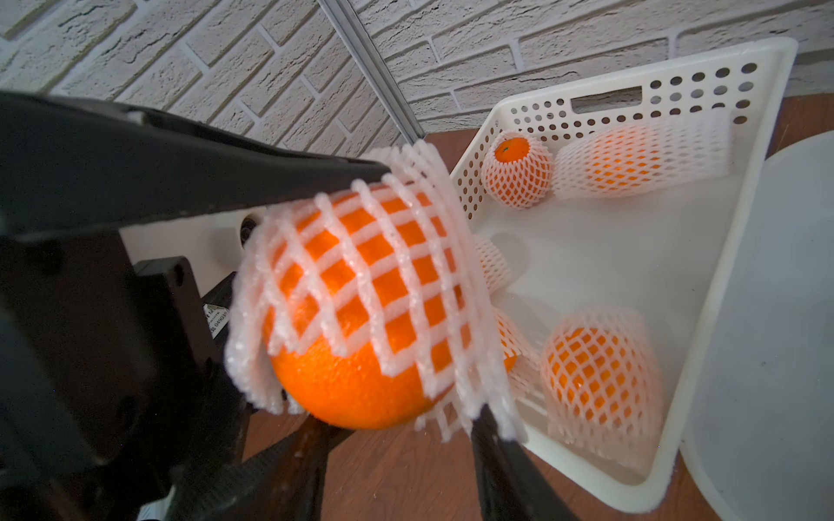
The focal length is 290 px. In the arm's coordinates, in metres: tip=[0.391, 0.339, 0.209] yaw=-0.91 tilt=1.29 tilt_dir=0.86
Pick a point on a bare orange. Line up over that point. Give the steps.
Bare orange: at (347, 393)
Going straight down, the gripper lands at: (404, 422)
Offset right in the image ≈ 0.007 m (measured parallel to the ground, though from here the point appears left of the landing spot)
Offset up in the image ≈ -0.004 m
Image right, in the arm's axes = (cos(yaw), sin(yaw)) = (cos(-0.91), sin(-0.91)) = (0.614, -0.790)
Image up, in the arm's axes = (-sin(yaw), cos(yaw)) = (0.790, 0.614)
Move = offset right · image right + offset up · image up = 0.007 · (0.614, -0.790) + (-0.004) · (0.790, 0.614) = (0.001, -0.008) m
New position = tip + move = (0.391, 0.339) + (0.001, -0.008) = (0.392, 0.331) m
Distance to move = √(0.001² + (-0.008)²) = 0.008 m
Lined up before the move (within 0.02 m)? 0.008 < 0.02, so yes
